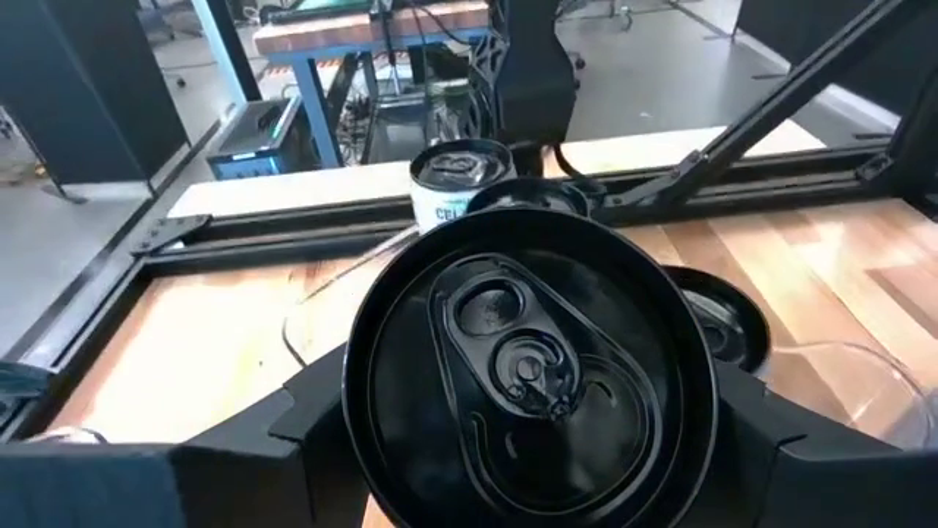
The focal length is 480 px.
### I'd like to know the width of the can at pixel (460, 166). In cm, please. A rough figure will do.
6

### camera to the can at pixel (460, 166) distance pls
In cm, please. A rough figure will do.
26

